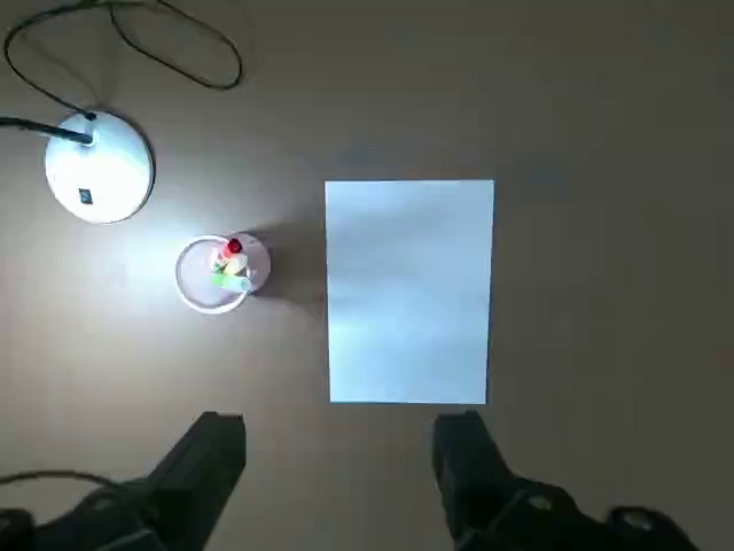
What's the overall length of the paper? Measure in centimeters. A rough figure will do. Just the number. 29
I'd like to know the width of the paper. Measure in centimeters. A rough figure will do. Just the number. 21
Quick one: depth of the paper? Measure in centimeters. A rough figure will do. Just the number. 57
